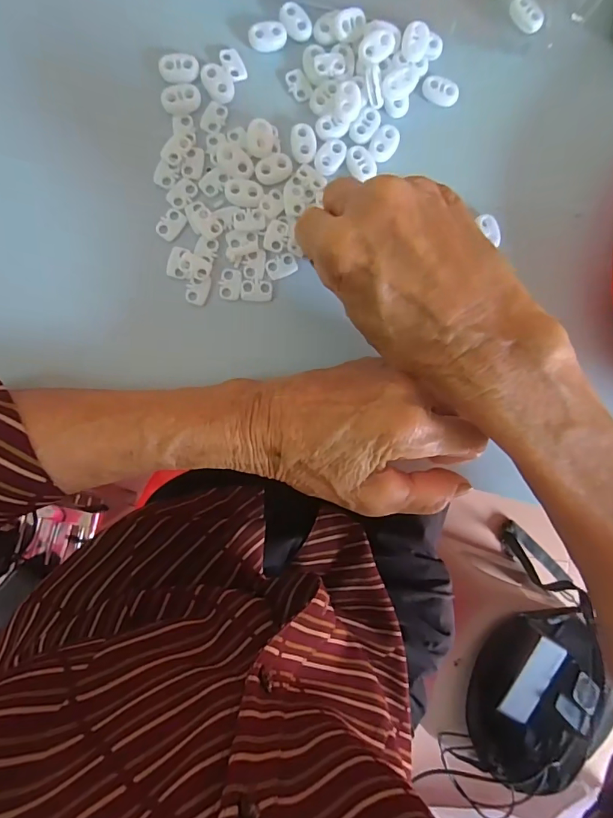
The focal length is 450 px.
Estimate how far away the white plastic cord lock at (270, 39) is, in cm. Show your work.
Edge pixels: (247, 36), (287, 36)
True size ≈ 2.3 cm
Size in pixels = 287 - 247 = 40 px
Distance = focal length × true size / size in pixels = 450 × 2.3 / 40 = 25.9 cm
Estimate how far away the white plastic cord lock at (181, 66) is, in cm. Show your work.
Edge pixels: (158, 68), (199, 68)
True size ≈ 2.3 cm
Size in pixels = 199 - 158 = 41 px
Distance = focal length × true size / size in pixels = 450 × 2.3 / 41 = 25.2 cm
